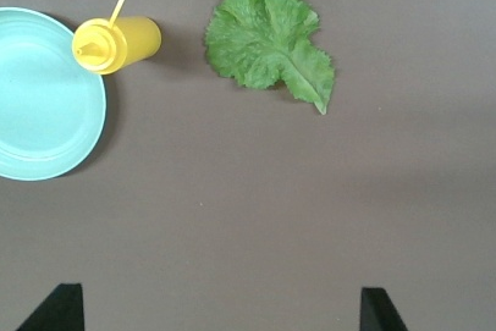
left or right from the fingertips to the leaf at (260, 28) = right
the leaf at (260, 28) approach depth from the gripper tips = 15in
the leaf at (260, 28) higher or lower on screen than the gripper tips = higher
